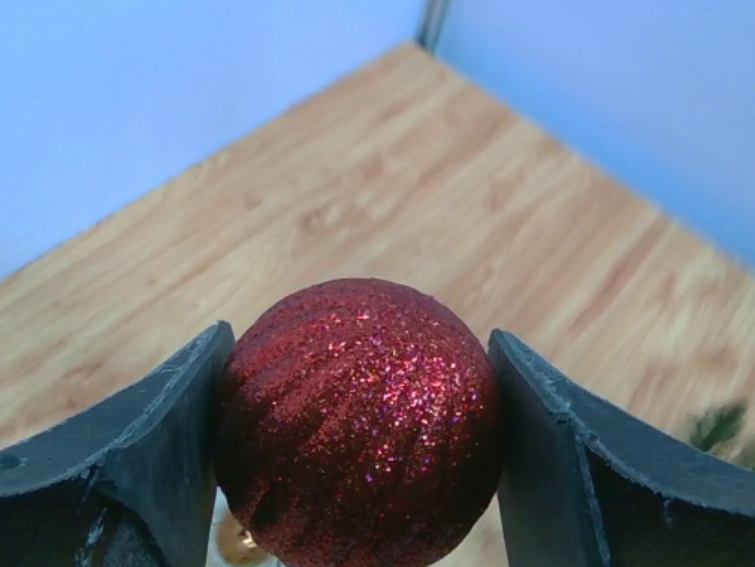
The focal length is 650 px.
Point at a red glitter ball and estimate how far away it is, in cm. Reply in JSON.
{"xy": [356, 406], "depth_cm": 10.6}
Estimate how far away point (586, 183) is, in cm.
86.0
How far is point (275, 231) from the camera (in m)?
0.724
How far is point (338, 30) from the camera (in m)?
0.821
